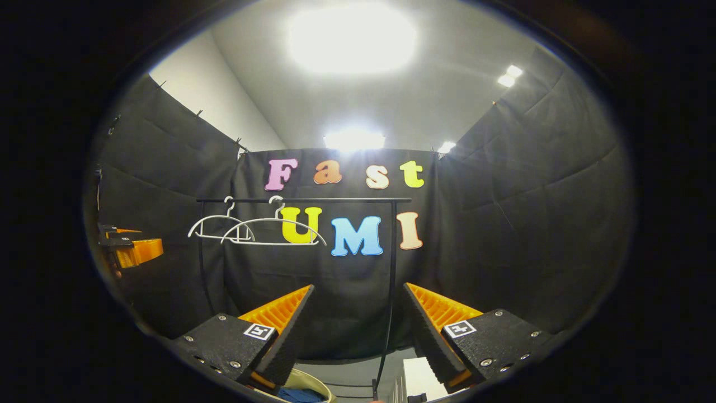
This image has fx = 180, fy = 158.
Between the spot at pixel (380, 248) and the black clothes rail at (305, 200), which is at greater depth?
The spot at pixel (380, 248), I'd say.
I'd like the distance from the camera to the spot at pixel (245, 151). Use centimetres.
144.1 centimetres, roughly.
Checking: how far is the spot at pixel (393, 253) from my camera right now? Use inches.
The spot at pixel (393, 253) sits about 22.2 inches away.
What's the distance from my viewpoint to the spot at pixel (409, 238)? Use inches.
I'd say 46.2 inches.
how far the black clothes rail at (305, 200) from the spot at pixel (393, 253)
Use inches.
The distance is about 14.1 inches.
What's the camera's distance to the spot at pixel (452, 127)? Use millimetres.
Its depth is about 2597 millimetres.
